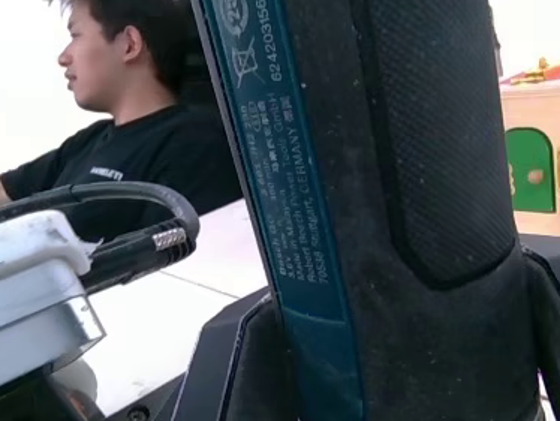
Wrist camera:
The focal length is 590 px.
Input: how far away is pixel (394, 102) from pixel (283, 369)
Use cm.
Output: ~4.2 cm
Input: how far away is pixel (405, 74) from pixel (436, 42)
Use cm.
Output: ~0.5 cm
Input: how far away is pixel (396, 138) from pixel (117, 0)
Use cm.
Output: ~103.4 cm
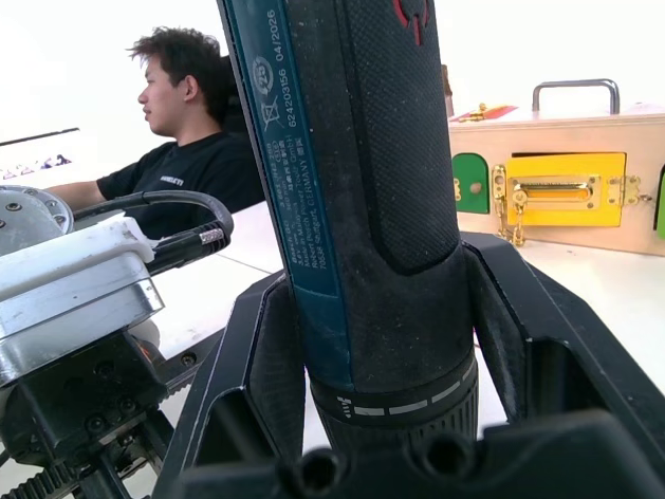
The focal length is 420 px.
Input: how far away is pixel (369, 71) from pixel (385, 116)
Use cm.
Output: ~0.7 cm
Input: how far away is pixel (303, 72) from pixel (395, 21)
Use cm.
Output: ~1.6 cm
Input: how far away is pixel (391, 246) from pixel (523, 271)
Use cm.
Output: ~2.4 cm
